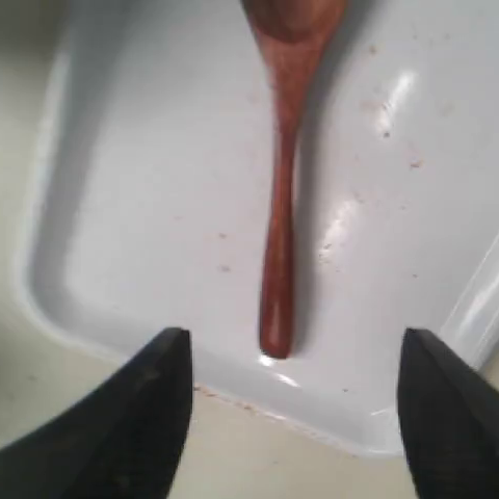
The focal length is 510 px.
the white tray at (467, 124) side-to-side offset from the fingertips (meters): right by 0.06
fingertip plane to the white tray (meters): 0.09
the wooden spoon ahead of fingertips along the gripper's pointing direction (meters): 0.08
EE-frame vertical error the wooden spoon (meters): up by 0.07
